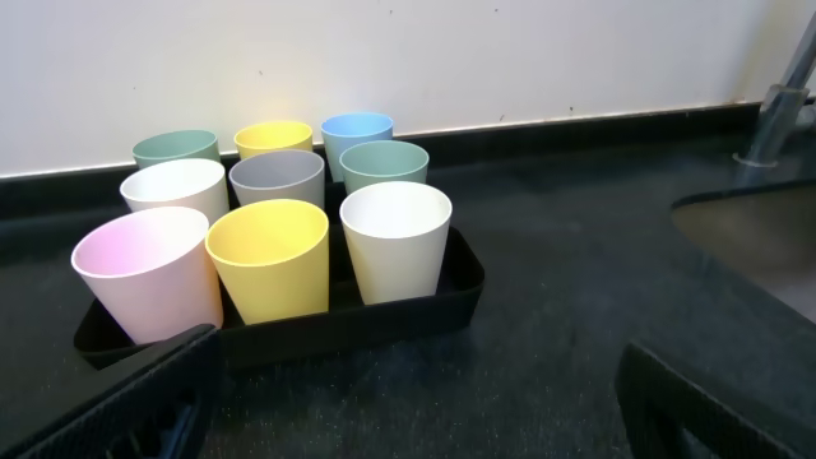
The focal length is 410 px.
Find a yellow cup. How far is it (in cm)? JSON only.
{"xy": [268, 240], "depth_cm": 28.6}
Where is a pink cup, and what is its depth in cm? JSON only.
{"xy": [125, 246], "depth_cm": 26.5}
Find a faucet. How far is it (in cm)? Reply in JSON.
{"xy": [786, 116], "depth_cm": 48.2}
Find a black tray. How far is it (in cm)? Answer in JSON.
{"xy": [355, 325], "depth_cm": 26.6}
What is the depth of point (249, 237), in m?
0.278
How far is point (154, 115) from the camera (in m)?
0.419
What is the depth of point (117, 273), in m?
0.257
